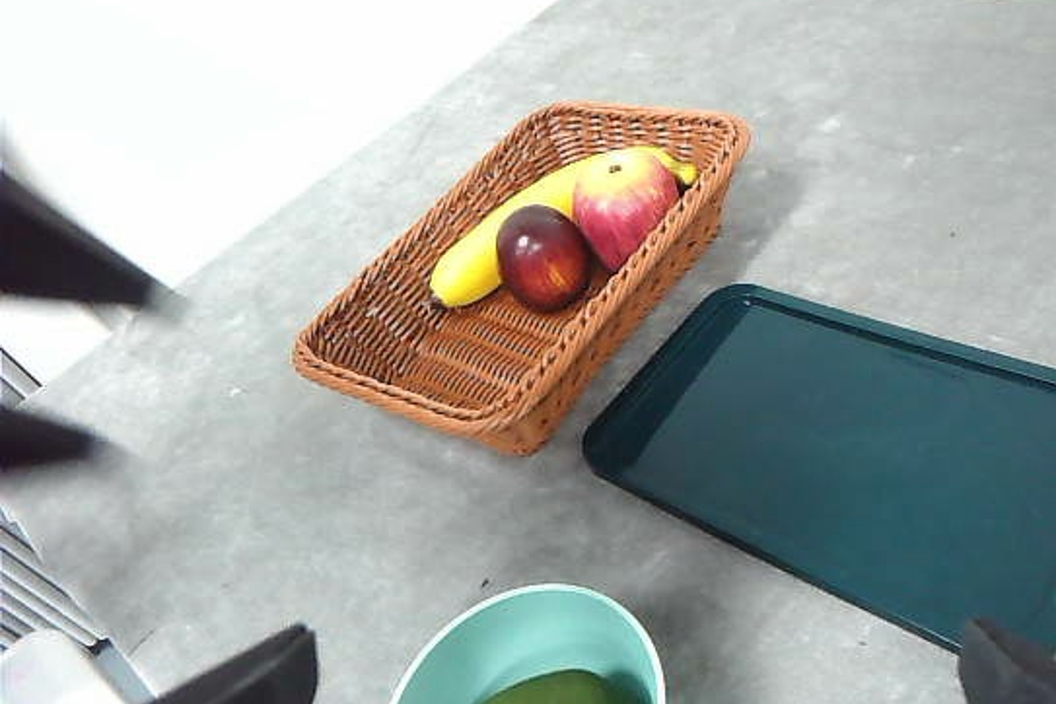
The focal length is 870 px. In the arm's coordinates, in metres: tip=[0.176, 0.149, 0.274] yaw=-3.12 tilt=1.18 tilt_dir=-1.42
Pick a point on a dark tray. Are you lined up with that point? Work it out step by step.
Dark tray: pixel (885, 461)
Going straight down, the gripper lands: below the image
Gap right in the image ≈ 0.055 m
Gap up in the image ≈ 0.239 m
Image right, in the arm's axes = (cos(yaw), sin(yaw)) = (cos(-3.12), sin(-3.12)) = (-1.000, -0.022)
Image up, in the arm's axes = (-sin(yaw), cos(yaw)) = (0.022, -1.000)
Move = gap right × image right + gap up × image up = 0.055 × (-1.000, -0.022) + 0.239 × (0.022, -1.000) = (-0.050, -0.240) m
Goal = tip + move = (0.176, 0.149) + (-0.050, -0.240) = (0.126, -0.091) m
Distance to move = √((-0.050)² + (-0.240)²) = 0.245 m
Lined up (within 0.02 m)? 0.245 ≥ 0.02, so no
